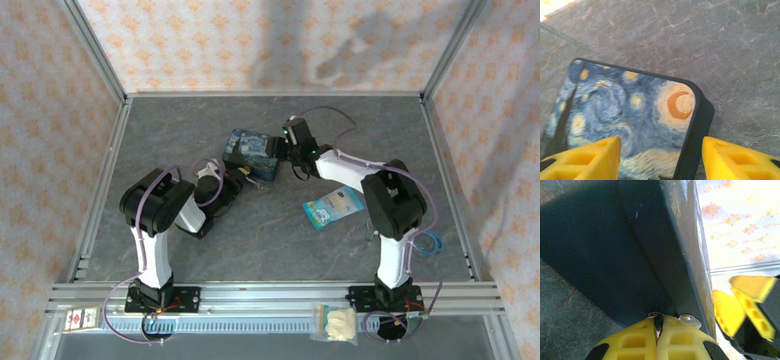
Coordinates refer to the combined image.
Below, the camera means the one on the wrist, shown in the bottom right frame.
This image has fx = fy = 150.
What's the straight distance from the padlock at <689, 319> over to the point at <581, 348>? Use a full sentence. Between the padlock at <689, 319> and the point at <581, 348>, the distance is 7 cm.
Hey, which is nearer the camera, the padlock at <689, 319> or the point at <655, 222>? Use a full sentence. The nearer to the camera, of the padlock at <689, 319> and the point at <655, 222>, is the point at <655, 222>.
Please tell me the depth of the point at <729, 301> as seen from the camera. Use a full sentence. The z-distance from the camera to the point at <729, 301> is 21 cm.
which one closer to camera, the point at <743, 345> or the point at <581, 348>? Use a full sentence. When the point at <743, 345> and the point at <581, 348> are compared by distance to the camera, the closer is the point at <581, 348>.
